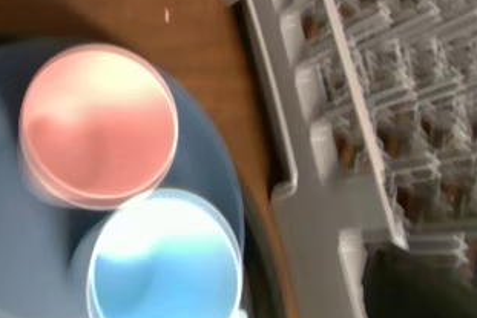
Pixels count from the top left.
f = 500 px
object width the pale pink cup (cm)	7.5
viewer distance to the pale pink cup (cm)	25.4
